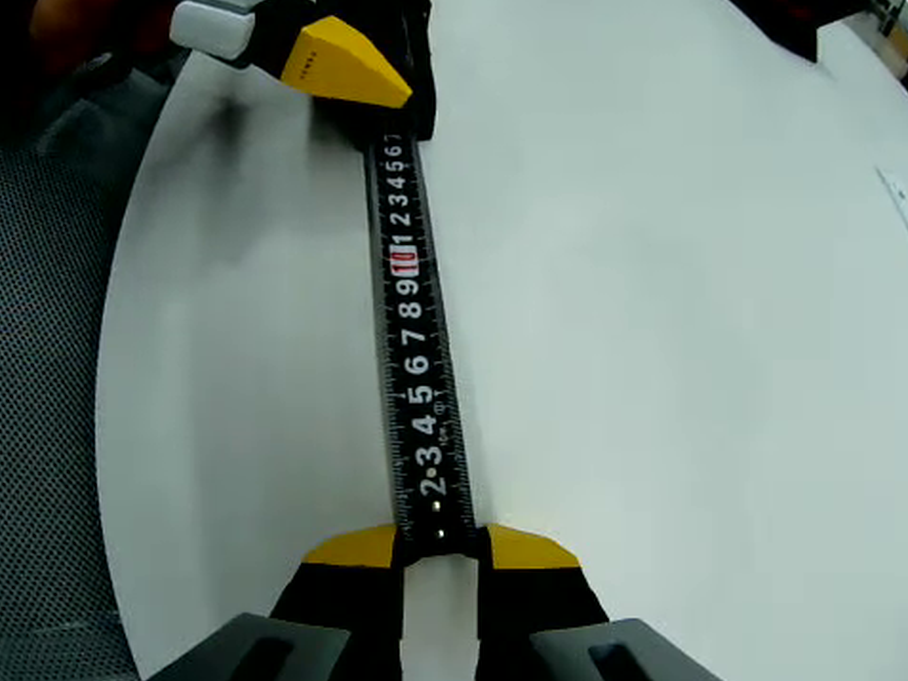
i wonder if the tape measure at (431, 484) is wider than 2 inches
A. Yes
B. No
B

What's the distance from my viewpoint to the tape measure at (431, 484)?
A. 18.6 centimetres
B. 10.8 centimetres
B

